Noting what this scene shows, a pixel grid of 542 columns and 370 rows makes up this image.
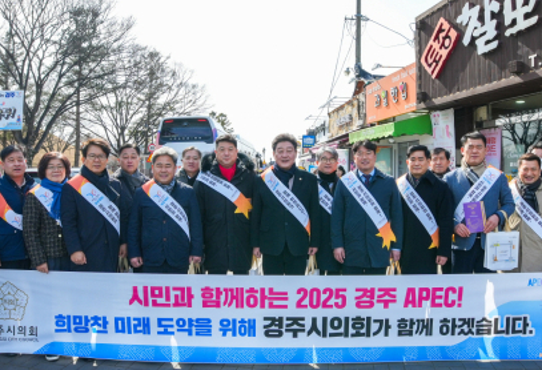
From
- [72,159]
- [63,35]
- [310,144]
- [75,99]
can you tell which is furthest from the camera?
[72,159]

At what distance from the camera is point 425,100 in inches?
405

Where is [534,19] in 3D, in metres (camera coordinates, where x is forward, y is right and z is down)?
(6.82, 4.21, -2.64)

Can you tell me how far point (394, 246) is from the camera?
4.03 m

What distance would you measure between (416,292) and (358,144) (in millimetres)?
1398

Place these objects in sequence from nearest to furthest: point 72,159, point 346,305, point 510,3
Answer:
point 346,305 → point 510,3 → point 72,159

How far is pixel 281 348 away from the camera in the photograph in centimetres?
365

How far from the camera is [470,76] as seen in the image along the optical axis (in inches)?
337

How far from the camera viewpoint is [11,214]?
406cm

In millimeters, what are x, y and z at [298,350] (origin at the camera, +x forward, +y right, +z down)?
(3629, 233, 1338)

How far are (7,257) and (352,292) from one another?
3.08m

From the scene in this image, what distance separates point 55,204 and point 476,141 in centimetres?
393

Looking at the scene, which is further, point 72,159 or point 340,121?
point 72,159

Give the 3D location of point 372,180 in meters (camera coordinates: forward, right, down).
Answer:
(4.01, 0.93, -0.04)

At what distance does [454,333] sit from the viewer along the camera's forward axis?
361cm

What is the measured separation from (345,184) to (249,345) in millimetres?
1607

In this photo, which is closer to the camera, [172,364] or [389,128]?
[172,364]

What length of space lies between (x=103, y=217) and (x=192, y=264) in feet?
2.93

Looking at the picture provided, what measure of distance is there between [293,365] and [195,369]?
804 mm

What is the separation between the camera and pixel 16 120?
9.64 metres

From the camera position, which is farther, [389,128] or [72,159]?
[72,159]

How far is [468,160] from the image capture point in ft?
13.9

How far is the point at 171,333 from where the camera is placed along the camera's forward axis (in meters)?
3.74
